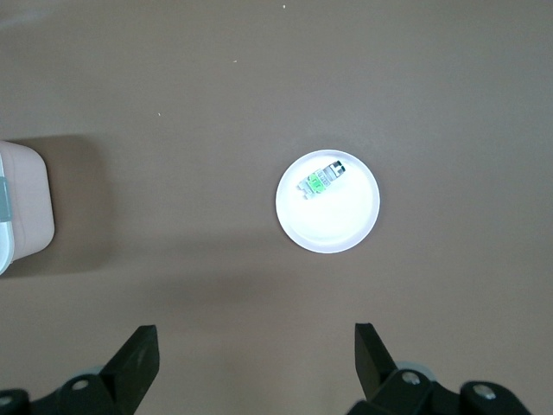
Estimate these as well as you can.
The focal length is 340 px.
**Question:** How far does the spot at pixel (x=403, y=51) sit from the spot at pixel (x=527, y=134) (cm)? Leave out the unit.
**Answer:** 26.7

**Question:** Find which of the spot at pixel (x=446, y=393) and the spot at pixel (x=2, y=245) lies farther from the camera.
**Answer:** spot at pixel (x=2, y=245)

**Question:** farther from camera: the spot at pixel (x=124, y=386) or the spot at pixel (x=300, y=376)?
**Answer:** spot at pixel (x=300, y=376)

